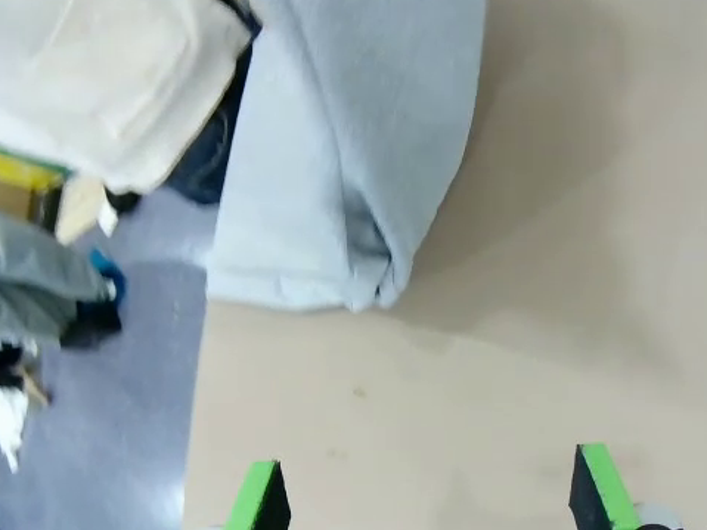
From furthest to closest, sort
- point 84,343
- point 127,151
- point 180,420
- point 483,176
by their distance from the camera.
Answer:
point 84,343 → point 180,420 → point 127,151 → point 483,176

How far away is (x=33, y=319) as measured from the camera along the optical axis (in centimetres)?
181.9

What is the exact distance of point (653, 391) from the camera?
0.315 metres

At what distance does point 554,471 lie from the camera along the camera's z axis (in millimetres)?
338

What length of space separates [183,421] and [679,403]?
163.6cm

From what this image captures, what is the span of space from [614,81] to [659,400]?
240 mm

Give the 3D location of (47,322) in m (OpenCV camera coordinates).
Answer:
(-1.221, 0.215, 1.882)

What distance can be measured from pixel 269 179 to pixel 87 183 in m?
2.110

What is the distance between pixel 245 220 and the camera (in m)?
0.512

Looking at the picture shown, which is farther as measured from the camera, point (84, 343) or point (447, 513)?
point (84, 343)

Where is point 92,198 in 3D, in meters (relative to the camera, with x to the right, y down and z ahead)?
(-1.176, -0.308, 2.200)

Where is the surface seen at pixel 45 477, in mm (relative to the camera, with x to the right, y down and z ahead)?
(-1451, 968, 2060)

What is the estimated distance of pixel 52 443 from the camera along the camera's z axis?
2056mm

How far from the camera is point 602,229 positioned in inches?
13.88

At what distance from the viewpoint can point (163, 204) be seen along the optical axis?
1918 millimetres

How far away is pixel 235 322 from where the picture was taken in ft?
1.641

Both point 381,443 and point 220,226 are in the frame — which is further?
point 220,226

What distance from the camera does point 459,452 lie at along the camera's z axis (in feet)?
1.230

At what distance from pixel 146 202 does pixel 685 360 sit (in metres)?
1.979

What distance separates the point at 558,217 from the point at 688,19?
206 mm

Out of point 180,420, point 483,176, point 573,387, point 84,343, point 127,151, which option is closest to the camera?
point 573,387

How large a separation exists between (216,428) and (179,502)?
1390mm

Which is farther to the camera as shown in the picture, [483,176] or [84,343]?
[84,343]
